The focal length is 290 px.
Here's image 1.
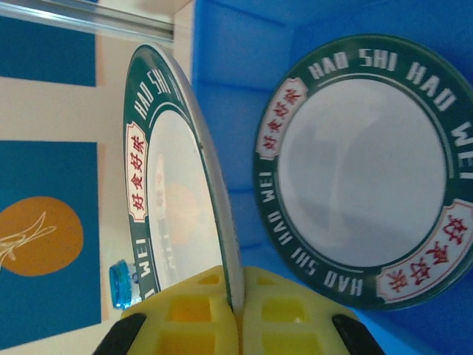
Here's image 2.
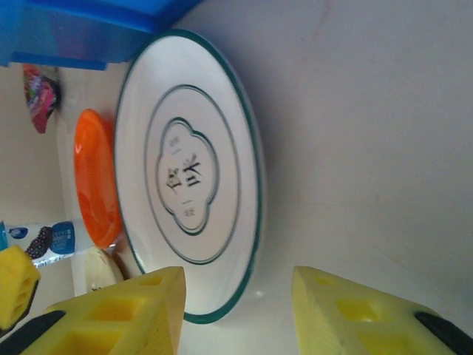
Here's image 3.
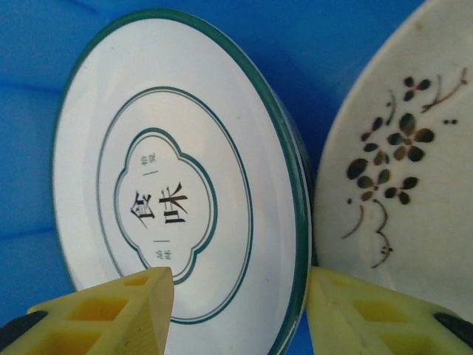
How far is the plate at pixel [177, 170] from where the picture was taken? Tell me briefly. Looks like 134 mm.
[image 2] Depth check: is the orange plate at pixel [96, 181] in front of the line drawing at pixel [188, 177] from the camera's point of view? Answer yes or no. no
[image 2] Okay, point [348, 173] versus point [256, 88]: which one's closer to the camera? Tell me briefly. Point [348, 173], I think.
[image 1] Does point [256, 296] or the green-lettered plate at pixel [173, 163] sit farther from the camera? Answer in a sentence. The green-lettered plate at pixel [173, 163] sits farther back.
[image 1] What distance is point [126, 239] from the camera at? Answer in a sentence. The depth is 642 mm.
